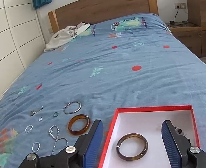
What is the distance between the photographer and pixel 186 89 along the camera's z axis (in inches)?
15.38

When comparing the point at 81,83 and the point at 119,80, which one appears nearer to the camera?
the point at 119,80

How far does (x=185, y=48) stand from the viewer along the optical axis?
0.719 metres

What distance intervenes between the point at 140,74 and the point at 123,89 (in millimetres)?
111

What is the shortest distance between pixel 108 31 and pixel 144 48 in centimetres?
71.4

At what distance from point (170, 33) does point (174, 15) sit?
2.436ft

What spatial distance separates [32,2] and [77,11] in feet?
2.879

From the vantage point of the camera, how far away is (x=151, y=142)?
29.3 cm

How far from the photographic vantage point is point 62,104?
1.757 feet

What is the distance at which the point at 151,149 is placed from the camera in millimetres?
279

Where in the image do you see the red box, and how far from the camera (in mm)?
(153, 108), 336 mm

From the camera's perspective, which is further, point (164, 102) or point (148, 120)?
point (164, 102)

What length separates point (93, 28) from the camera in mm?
1530

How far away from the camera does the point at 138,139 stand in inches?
12.40

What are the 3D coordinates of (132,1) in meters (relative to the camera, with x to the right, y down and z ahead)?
(0.335, -1.093, 1.567)

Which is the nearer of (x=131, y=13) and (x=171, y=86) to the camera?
(x=171, y=86)

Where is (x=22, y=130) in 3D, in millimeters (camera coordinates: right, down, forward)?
(-343, 181, 480)

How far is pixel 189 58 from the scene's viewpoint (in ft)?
1.889
